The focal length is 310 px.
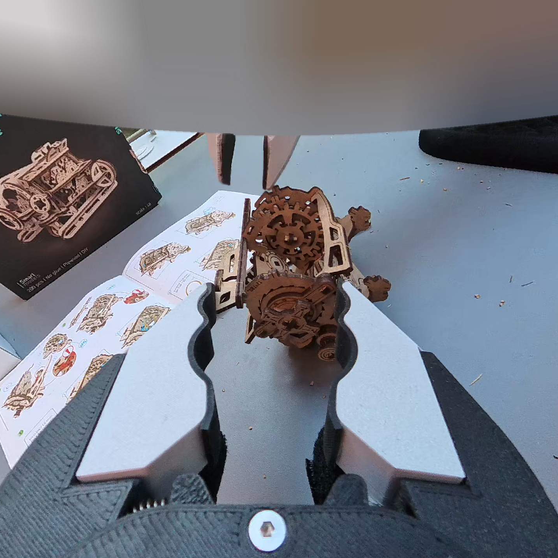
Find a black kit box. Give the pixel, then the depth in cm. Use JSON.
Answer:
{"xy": [24, 196], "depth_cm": 32.0}

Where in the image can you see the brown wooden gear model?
(291, 273)

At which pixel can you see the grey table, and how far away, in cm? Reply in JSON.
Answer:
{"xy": [510, 343], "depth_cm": 16.2}

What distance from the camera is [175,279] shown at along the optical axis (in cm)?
27.8

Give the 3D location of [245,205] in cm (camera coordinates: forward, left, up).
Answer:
(19.7, 2.1, 4.4)

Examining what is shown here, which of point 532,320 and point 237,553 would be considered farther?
point 532,320

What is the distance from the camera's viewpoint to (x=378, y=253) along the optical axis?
236 mm

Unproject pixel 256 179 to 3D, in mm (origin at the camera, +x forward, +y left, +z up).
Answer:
(382, 27, 114)

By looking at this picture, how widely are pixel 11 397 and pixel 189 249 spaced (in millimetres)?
188

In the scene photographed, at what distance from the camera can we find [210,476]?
6.16 inches

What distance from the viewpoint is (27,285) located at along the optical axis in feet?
1.13

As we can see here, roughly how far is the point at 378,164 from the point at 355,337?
0.888 feet

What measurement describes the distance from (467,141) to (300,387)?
24.4 cm

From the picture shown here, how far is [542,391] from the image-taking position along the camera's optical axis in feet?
0.46

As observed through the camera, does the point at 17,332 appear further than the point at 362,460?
Yes

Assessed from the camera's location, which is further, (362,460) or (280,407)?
(280,407)

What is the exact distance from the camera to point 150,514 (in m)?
0.05

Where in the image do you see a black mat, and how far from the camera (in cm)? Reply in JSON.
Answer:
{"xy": [551, 144], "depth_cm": 23.5}

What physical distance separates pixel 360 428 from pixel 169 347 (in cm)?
5.8

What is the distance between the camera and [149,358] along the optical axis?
8.8 centimetres

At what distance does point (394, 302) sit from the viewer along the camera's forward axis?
20.1 cm
